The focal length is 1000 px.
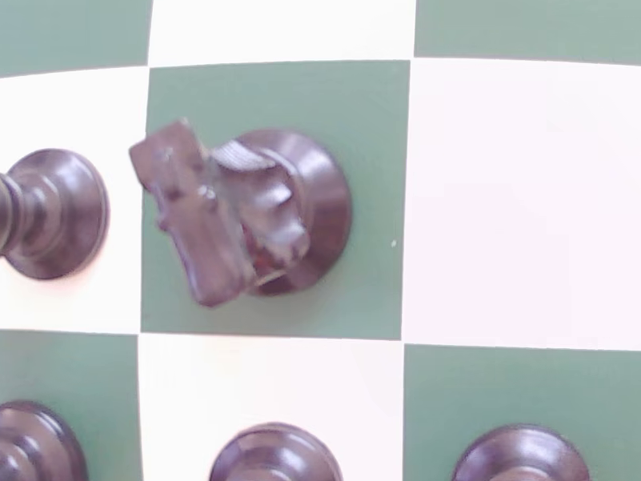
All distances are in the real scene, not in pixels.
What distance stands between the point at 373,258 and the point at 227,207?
0.114 ft

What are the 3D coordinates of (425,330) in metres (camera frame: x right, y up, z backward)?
(0.014, -0.012, -0.128)

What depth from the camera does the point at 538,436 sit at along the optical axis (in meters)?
0.122

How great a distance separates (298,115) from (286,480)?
1.87 inches

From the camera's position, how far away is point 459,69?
4.99 inches

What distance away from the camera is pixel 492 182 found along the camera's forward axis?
12.6 centimetres

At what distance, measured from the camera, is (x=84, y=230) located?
13.2 centimetres

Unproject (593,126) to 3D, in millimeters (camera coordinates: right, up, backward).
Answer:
(35, 15, -124)

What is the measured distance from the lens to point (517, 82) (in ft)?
0.411

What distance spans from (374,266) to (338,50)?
0.096 ft

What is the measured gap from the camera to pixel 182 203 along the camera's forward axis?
0.095 meters

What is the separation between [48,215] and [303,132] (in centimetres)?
3.6

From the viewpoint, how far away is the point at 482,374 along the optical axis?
0.127 m

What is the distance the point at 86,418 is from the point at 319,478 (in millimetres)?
37

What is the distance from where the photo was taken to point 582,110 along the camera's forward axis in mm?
124

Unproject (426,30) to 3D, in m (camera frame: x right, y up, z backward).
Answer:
(0.013, 0.028, -0.128)

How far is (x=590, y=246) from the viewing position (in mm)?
124

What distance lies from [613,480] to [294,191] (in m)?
0.057
